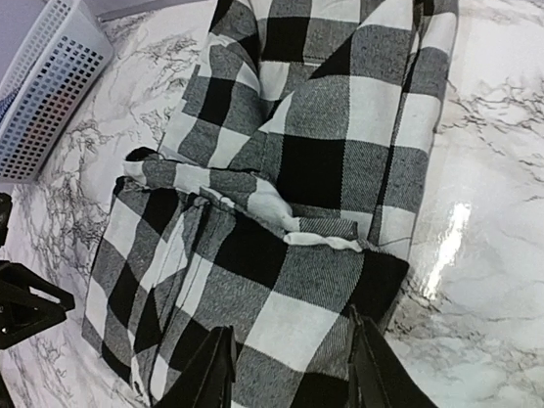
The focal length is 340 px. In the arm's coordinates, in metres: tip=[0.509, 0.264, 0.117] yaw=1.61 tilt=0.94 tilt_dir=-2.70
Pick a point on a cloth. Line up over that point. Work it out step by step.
Cloth: pixel (285, 170)
Spot straight below the gripper: (365, 319)
Gap right in the image ≈ -0.035 m
Gap up in the image ≈ 0.088 m
Image right, in the arm's axes = (cos(yaw), sin(yaw)) = (cos(1.61), sin(1.61)) = (-0.039, 0.999)
Image up, in the arm's axes = (-sin(yaw), cos(yaw)) = (-0.999, -0.039)
Move = gap right × image right + gap up × image up = -0.035 × (-0.039, 0.999) + 0.088 × (-0.999, -0.039) = (-0.087, -0.038) m
New position = tip + move = (0.509, 0.264) + (-0.087, -0.038) = (0.422, 0.226) m
Length of the move = √((-0.087)² + (-0.038)²) = 0.095 m
Lined up before the move (within 0.02 m)? 0.095 ≥ 0.02, so no
